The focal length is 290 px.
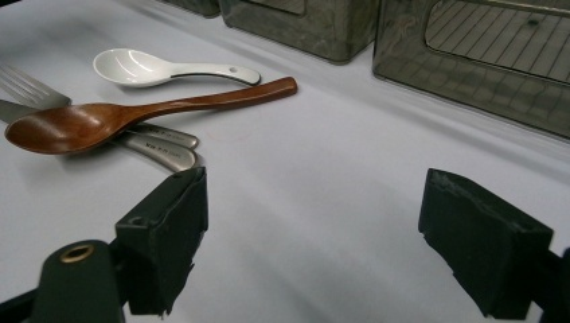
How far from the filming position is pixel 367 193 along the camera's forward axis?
0.151 meters

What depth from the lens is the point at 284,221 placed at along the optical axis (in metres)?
0.146

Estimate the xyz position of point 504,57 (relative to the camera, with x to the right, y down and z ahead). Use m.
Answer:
(0.158, -0.075, 0.207)

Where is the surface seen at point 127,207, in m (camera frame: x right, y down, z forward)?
(-0.089, 0.026, 0.164)

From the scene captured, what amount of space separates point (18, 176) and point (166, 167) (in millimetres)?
103

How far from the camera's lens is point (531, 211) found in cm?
13.3

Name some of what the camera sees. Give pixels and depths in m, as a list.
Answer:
- wooden spoon [135, 115]: 0.188 m

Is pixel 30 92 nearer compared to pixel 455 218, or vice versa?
pixel 455 218

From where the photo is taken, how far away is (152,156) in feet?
0.597

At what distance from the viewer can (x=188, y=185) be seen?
8.5cm

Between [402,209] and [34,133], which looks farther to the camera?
[34,133]

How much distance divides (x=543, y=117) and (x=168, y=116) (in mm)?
232

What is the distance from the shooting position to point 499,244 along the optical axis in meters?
0.062

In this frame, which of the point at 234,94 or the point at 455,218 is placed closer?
the point at 455,218

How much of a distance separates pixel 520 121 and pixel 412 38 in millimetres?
80

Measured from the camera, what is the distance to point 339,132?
181 millimetres

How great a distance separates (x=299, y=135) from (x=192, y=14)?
0.772 ft

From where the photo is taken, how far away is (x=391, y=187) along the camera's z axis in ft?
0.496
